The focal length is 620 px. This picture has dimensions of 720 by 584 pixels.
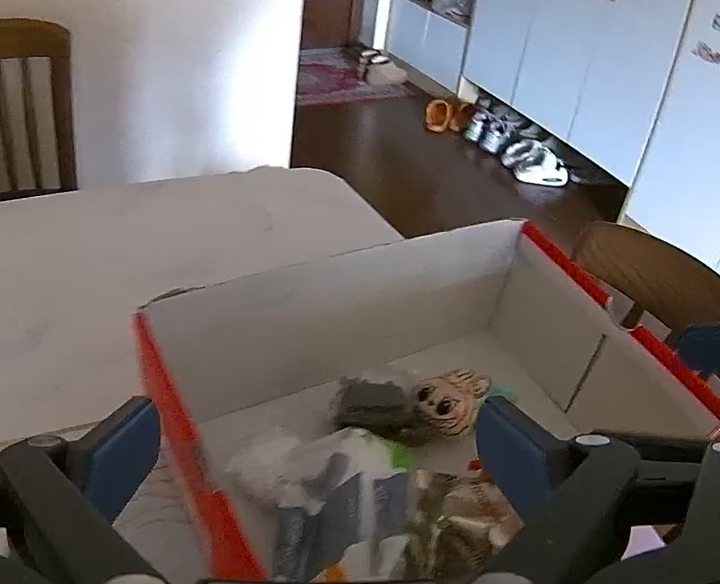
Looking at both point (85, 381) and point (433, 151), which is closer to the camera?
point (85, 381)

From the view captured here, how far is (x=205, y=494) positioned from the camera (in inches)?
10.19

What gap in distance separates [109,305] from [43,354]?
0.072m

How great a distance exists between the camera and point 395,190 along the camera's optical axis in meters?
2.178

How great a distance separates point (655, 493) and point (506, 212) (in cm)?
217.3

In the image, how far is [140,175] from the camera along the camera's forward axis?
1.345m

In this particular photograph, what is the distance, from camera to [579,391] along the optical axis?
0.422 meters

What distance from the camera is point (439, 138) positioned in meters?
2.566

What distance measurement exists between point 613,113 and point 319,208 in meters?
1.740

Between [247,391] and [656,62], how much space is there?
189.9 cm

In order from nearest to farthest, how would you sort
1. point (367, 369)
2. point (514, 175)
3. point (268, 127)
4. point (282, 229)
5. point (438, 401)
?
point (438, 401), point (367, 369), point (282, 229), point (268, 127), point (514, 175)

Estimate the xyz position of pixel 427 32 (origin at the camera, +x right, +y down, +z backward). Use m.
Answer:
(0.329, -1.217, -2.755)

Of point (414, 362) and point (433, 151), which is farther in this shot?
point (433, 151)

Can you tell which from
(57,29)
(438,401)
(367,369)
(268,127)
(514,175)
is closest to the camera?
(438,401)

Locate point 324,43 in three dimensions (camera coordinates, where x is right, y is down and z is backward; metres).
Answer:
(-0.177, -1.306, -3.111)

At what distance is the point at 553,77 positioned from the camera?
2190 mm

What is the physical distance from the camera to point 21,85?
3.309 ft

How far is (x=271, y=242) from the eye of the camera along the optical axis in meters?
0.566

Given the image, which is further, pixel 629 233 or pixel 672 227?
pixel 672 227

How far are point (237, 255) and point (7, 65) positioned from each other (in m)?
0.796

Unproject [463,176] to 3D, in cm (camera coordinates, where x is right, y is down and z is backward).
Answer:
(39.5, -43.6, -233.1)

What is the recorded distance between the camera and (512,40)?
231.5 cm

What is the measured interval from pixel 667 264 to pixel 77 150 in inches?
45.33
